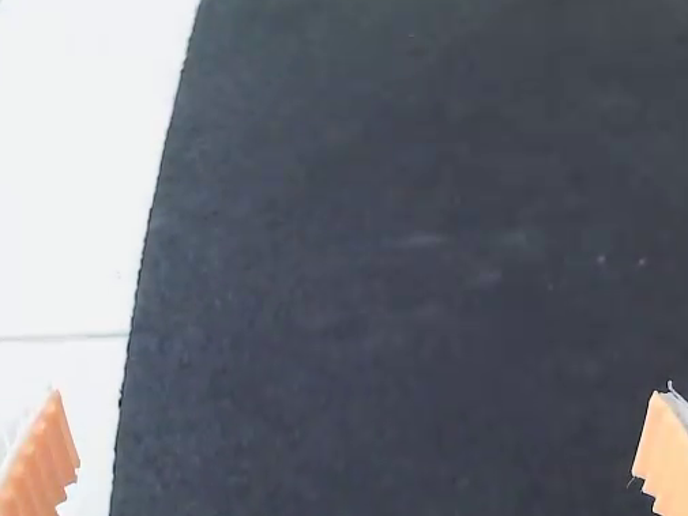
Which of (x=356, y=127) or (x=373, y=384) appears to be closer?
(x=373, y=384)

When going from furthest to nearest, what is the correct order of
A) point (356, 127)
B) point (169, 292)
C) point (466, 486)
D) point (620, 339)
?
point (356, 127), point (169, 292), point (620, 339), point (466, 486)

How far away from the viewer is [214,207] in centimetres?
48.8

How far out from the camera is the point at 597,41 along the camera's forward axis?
525 mm

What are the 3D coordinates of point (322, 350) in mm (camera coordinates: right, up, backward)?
(-12, -52, -425)

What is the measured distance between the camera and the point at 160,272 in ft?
1.536

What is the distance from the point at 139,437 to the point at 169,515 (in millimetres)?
51

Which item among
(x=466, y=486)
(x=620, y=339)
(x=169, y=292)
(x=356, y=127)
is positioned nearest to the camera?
(x=466, y=486)

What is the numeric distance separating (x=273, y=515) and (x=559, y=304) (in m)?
0.200

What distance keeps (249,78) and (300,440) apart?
0.281 m

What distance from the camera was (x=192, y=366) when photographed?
0.431 meters

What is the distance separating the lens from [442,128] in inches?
19.55

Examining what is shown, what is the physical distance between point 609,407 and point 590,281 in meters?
0.080

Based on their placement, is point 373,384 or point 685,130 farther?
point 685,130

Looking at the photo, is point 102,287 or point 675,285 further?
point 102,287

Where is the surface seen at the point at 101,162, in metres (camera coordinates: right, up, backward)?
(-0.184, 0.073, -0.539)

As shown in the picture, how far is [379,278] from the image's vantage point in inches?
17.49

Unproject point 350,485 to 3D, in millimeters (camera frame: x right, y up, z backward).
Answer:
(3, -120, -383)

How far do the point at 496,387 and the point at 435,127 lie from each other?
188 millimetres

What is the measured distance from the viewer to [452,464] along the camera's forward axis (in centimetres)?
38.1

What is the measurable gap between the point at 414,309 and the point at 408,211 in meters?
0.068

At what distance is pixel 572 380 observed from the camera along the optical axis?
0.395m

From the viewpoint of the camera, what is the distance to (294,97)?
1.738ft
